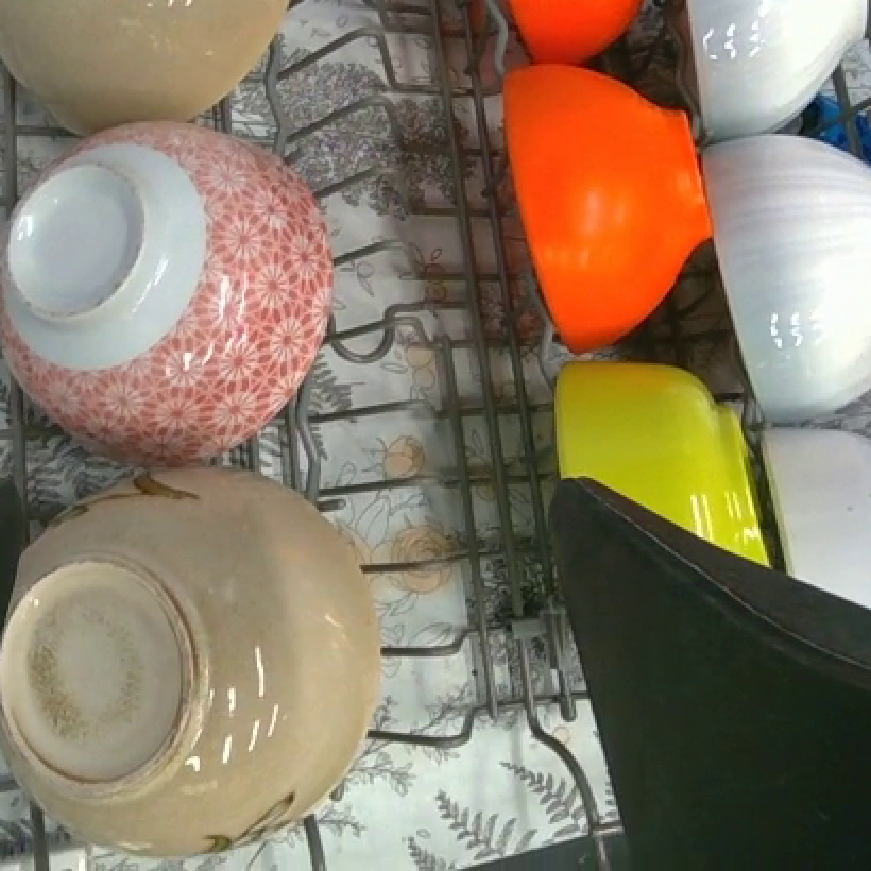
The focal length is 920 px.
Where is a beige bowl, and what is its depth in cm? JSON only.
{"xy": [183, 691], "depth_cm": 22.4}
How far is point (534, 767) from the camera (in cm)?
35.4
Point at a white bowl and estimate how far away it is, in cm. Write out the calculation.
Position in the image: (814, 221)
Edge pixels: (795, 137), (855, 398)
Size in pixels = sqrt((855 - 795)^2 + (398 - 137)^2) = 268 px
Real size: about 10.3 cm
Distance from the camera = focal length * real size / size in pixels = 920 * 10.3 / 268 = 35.4 cm
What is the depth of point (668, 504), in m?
0.282
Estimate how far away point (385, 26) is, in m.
0.407
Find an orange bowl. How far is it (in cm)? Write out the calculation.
Position in the image: (602, 154)
Edge pixels: (582, 69), (639, 324)
Size in pixels = sqrt((639 - 582)^2 + (324 - 69)^2) = 261 px
Real size: about 9.4 cm
Distance from the camera = focal length * real size / size in pixels = 920 * 9.4 / 261 = 33.1 cm
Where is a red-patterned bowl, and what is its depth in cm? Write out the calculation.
Position in the image: (164, 249)
Edge pixels: (95, 447), (228, 137)
Size in pixels = sqrt((228 - 95)^2 + (447 - 137)^2) = 337 px
Real size: about 10.3 cm
Distance from the camera = focal length * real size / size in pixels = 920 * 10.3 / 337 = 28.1 cm
